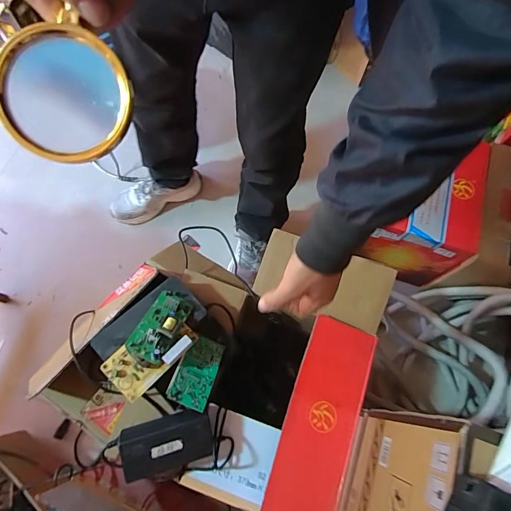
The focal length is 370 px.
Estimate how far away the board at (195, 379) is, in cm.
65.2
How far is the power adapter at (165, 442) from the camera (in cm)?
62.6
